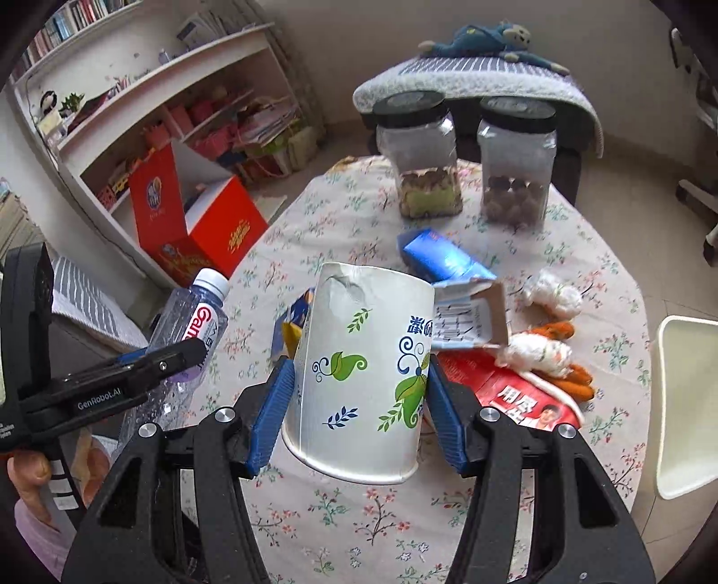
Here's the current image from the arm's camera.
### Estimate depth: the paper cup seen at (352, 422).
9.2 cm

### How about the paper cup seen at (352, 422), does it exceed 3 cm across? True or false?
True

